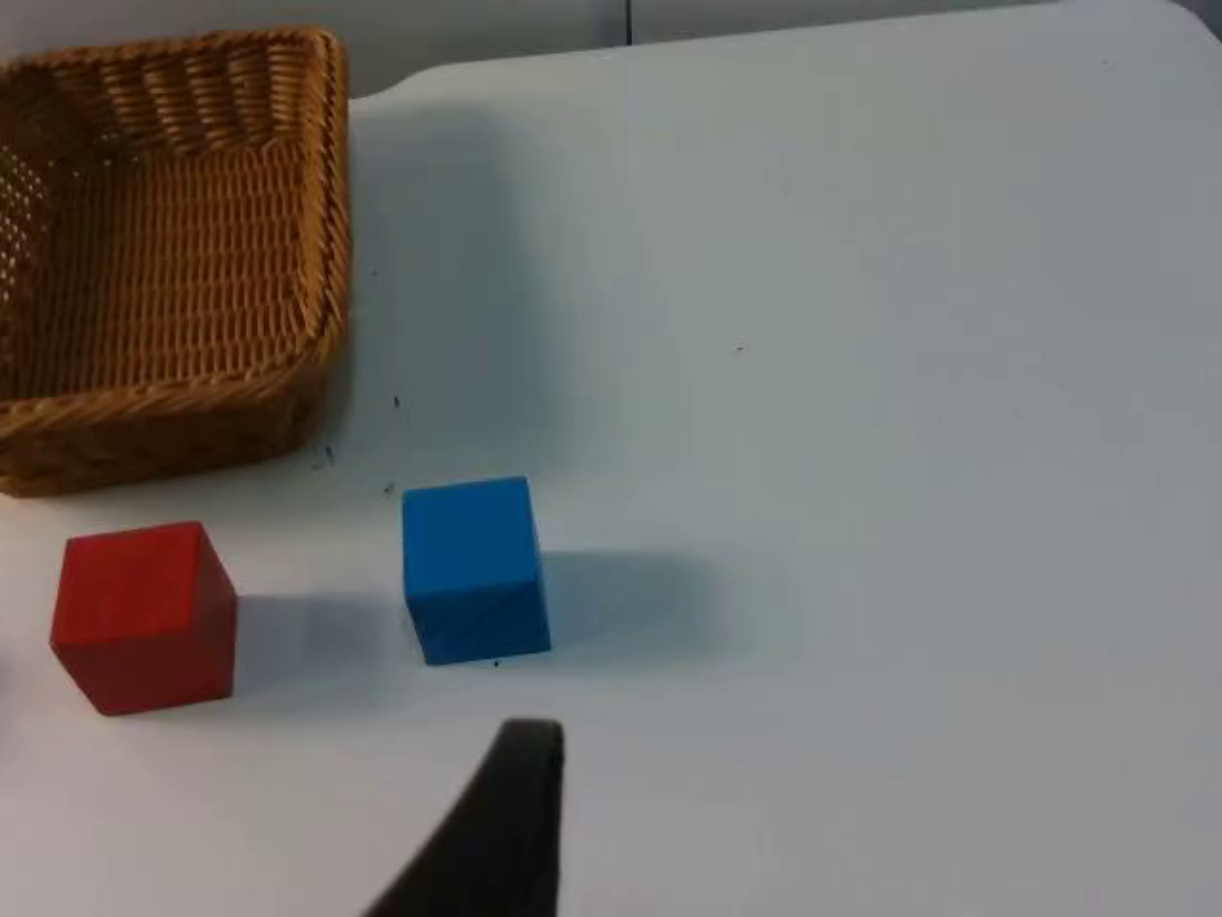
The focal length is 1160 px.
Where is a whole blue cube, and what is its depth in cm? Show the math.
Pixel: (472, 574)
Edge pixels: (461, 484), (483, 658)
Size in the image = sqrt((483 - 461)^2 + (658 - 484)^2) = 175 px
Physical size ≈ 6.9 cm
Distance from the camera = focal length * physical size / size in the image = 1160 * 6.9 / 175 = 45.7 cm
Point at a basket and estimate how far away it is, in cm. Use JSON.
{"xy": [176, 243], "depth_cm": 63.1}
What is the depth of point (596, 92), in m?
0.719
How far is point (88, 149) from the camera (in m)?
0.674
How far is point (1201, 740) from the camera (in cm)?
42.4
